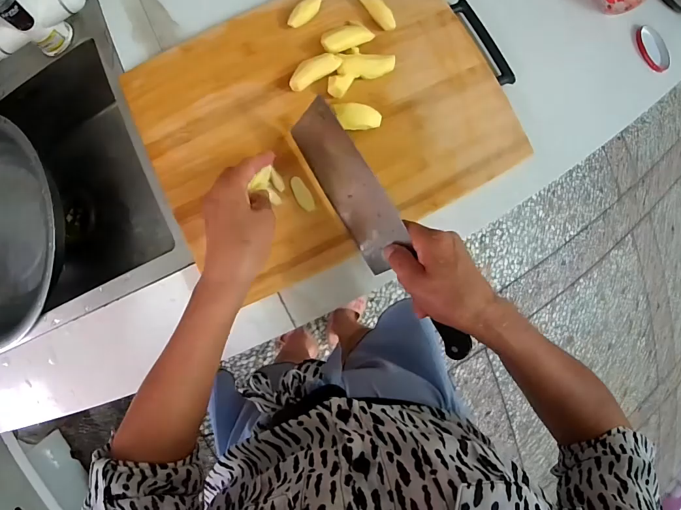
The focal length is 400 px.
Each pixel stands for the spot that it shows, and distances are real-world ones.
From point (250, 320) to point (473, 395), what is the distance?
1.260 m

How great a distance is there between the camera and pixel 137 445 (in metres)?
0.260

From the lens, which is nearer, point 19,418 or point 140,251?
point 19,418

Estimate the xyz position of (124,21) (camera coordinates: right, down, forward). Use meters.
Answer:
(-0.271, -0.298, 0.396)

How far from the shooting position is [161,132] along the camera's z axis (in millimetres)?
382

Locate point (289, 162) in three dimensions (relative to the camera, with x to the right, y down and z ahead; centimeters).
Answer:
(-5.2, -9.5, 40.4)

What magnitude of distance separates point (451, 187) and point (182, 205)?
28.8 cm

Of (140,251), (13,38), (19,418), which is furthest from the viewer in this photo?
(140,251)

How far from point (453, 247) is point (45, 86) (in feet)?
2.449

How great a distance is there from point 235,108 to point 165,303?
23.1cm

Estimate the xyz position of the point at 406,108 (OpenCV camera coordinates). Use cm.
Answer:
(7.4, -15.4, 41.0)

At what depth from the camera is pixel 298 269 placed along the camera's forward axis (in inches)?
16.17

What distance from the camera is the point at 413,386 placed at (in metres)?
0.449

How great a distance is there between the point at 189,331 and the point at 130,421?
9.3 centimetres

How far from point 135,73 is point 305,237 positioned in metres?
0.270

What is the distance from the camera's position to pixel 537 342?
0.999 feet

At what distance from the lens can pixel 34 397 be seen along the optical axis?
0.414m

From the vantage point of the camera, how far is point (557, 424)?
31.1cm

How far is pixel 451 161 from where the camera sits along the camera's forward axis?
422 mm

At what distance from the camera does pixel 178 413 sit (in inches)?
11.11

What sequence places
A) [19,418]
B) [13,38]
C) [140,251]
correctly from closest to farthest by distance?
[13,38]
[19,418]
[140,251]
